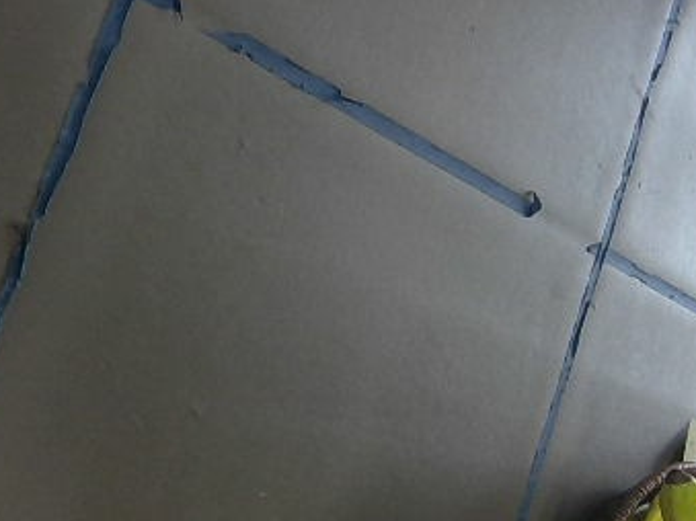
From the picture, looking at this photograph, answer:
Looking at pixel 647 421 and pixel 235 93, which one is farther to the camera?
pixel 647 421

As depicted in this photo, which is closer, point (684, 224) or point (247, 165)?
point (247, 165)

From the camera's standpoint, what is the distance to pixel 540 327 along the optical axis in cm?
61.8

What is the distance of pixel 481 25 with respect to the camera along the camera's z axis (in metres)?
0.53

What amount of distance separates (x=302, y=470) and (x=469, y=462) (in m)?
0.14

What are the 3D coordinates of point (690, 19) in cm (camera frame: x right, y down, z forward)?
(25.0, -17.6, 68.6)

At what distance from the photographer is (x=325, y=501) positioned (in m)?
0.51

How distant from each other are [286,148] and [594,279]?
11.45 inches

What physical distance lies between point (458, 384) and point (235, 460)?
0.534 feet

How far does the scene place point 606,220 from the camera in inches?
25.60

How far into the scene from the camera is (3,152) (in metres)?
0.36

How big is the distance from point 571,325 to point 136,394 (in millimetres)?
332

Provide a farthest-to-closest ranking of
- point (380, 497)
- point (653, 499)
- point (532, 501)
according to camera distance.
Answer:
point (653, 499) > point (532, 501) > point (380, 497)

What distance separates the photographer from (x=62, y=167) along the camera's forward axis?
375 mm

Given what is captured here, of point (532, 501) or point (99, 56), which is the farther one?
point (532, 501)

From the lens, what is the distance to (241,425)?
0.46 meters

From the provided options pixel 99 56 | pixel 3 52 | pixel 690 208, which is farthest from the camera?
pixel 690 208

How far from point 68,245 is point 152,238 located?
3.8 cm

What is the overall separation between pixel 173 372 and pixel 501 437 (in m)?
0.26

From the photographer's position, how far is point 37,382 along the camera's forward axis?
38.4cm

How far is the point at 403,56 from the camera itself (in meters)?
0.49

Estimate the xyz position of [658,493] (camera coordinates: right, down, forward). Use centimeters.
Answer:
(22.1, 16.6, 68.4)

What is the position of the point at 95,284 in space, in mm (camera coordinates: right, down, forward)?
(-103, 9, 393)
